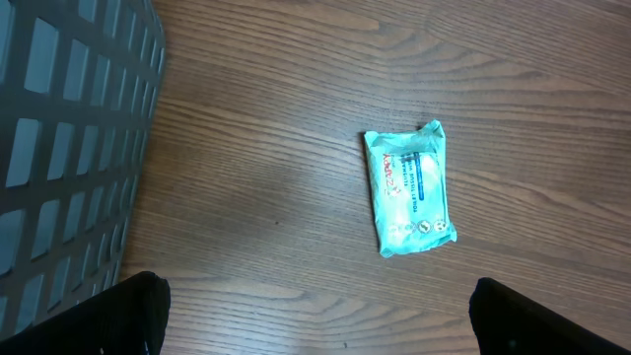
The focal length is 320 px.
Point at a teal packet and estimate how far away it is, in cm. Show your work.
Location: (409, 192)
Opposite edges: (403, 133), (420, 252)
Size in pixels = sqrt((420 - 403)^2 + (252 - 133)^2) = 120 px
Actual size: about 12.1 cm
Depth = focal length * actual size / size in pixels = 320 * 12.1 / 120 = 32.3 cm
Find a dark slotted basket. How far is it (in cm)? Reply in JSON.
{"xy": [68, 148], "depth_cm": 15.0}
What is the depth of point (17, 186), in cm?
12.0
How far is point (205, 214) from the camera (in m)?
0.316
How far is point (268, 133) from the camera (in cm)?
31.6
